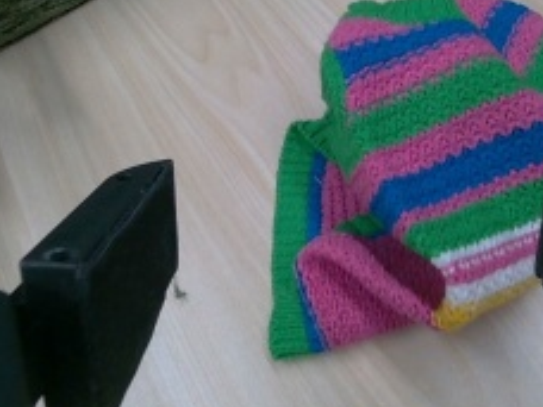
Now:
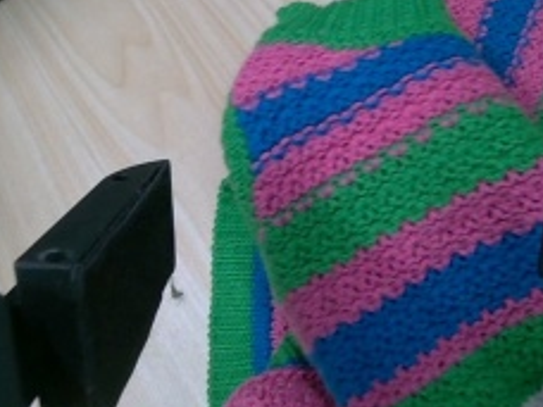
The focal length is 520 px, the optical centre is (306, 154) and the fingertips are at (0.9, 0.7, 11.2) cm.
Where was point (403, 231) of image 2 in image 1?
[439, 122]
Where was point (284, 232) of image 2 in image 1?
[364, 120]
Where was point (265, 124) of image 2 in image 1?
[354, 58]
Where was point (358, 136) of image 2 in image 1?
[410, 71]
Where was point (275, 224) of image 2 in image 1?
[358, 115]
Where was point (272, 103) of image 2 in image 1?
[358, 48]
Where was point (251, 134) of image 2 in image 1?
[344, 63]
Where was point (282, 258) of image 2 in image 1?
[360, 136]
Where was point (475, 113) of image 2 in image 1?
[481, 61]
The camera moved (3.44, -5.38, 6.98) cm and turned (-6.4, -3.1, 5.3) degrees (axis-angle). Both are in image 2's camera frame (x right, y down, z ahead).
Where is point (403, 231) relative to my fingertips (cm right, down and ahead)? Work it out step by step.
Same point in image 1: (439, 122)
Lens distortion: small
Without the rotation = (439, 122) rotated by (6.4, 3.1, -5.3) degrees = (465, 48)
Parallax in y = 48 - 231 = -183 px
Pixels from centre = 48 - 154 = -106 px
Depth = (focal length · move down - pixels from centre · move ahead) / parallax = (520 · (-5.38) - (-106) · 6.98) / (-183) = (-2797.6 - (-739.88)) / (-183) = -2057.72 / (-183) = 11.2 cm
Right of the camera = (x - centre x) · depth / focal length = (403 - 306) · 11.2 / 520 = 2.1 cm
Down from the camera = (y - centre y) · depth / focal length = (231 - 154) · 11.2 / 520 = 1.7 cm
Offset = (right, down, depth) - fingertips = (2.1, 1.7, 11.2) - (0.9, 0.7, 11.2) = (1.2, 1.0, 0.0) cm
Between the fingers? yes
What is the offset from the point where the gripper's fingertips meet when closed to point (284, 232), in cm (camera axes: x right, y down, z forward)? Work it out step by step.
Same point in image 1: (364, 120)
Lens distortion: small
Without the rotation = (364, 120) rotated by (6.4, 3.1, -5.3) degrees = (388, 54)
Parallax in y = 54 - 232 = -178 px
Pixels from centre = 54 - 154 = -100 px
Depth = (focal length · move down - pixels from centre · move ahead) / parallax = (520 · (-5.38) - (-100) · 6.98) / (-178) = (-2797.6 - (-698)) / (-178) = -2099.6 / (-178) = 11.8 cm
Right of the camera = (x - centre x) · depth / focal length = (284 - 306) · 11.8 / 520 = -0.5 cm
Down from the camera = (y - centre y) · depth / focal length = (232 - 154) · 11.8 / 520 = 1.8 cm
Offset = (right, down, depth) - fingertips = (-0.5, 1.8, 11.8) - (0.9, 0.7, 11.2) = (-1.4, 1.1, 0.6) cm
Between the fingers? maybe
